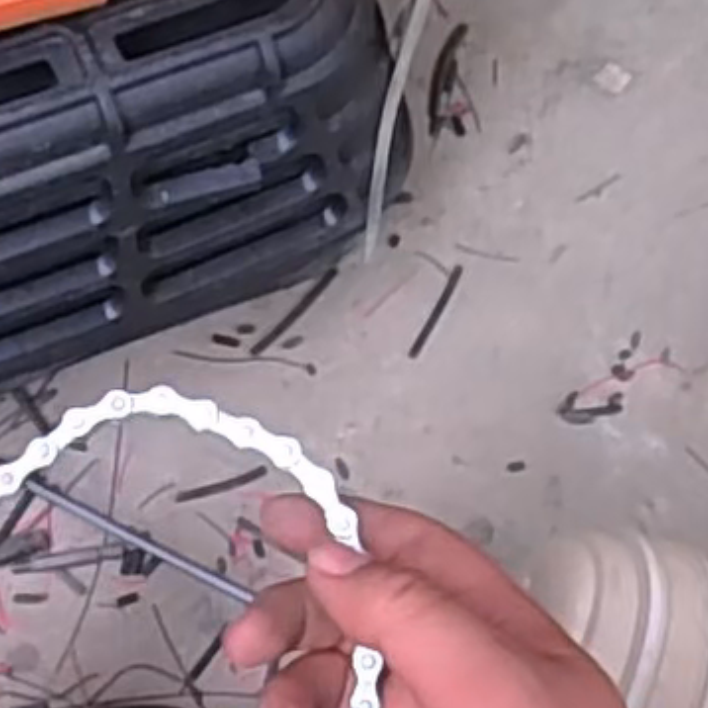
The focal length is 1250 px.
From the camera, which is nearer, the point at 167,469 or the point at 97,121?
the point at 97,121

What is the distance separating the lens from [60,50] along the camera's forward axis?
36.9cm

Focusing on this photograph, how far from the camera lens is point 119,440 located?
1.835 ft

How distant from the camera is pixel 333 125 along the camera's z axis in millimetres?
429

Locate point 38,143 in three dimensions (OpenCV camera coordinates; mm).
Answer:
(-93, -62, 366)

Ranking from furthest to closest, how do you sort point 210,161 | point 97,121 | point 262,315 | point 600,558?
point 262,315
point 600,558
point 210,161
point 97,121

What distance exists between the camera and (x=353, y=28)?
0.410 m

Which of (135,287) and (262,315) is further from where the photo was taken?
(262,315)

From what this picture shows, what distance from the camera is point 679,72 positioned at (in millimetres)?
655

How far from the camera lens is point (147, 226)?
0.420m

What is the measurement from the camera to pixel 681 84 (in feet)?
2.146

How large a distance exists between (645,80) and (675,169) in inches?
1.87

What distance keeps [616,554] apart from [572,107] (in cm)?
25.3

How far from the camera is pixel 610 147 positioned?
63.8 cm

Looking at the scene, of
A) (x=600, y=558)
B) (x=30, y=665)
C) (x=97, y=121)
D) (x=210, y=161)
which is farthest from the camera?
(x=30, y=665)

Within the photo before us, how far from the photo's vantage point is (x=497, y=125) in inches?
24.68

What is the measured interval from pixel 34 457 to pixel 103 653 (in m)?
0.222

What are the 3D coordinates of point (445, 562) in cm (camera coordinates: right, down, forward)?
(2.4, 5.6, 34.1)

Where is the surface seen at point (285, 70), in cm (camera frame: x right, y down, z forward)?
(-2.2, -8.7, 39.0)

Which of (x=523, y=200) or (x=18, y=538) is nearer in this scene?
(x=18, y=538)

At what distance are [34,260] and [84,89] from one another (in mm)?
68

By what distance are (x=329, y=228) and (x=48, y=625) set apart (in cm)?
21.5

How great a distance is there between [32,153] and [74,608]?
0.809 ft
